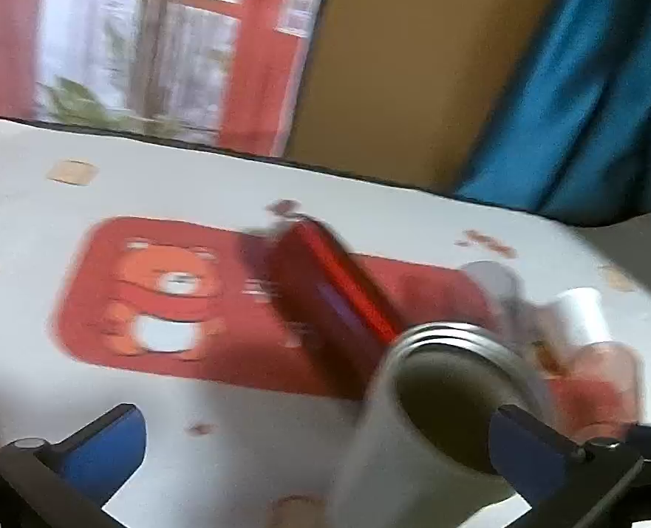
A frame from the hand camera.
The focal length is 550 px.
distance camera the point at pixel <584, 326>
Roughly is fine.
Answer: 42 centimetres
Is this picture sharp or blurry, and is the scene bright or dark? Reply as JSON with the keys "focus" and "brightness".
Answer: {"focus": "blurry", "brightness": "bright"}
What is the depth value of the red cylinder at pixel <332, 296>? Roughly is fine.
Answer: 38 centimetres
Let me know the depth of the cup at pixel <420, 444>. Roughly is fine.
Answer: 19 centimetres
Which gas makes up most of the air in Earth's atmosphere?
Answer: Nitrogen
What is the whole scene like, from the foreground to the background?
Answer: In front, two dark gripper fingers with blue pads sit on either side of the view, near a pale open container with a metallic rim. Behind it, a dark red cylinder rests on a red mat with a cartoon bear, and a few cup-like objects stand to the right. Beyond the white table are a window with red surroundings, a brown surface and some blue fabric.
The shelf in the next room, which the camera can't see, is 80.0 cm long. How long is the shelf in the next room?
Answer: 80.0 cm
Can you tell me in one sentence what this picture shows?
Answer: A gripper's two fingers reach toward a pale, open-topped cylindrical container on a white-covered table, with a shiny dark red cylinder lying on a red bear-printed mat behind it.
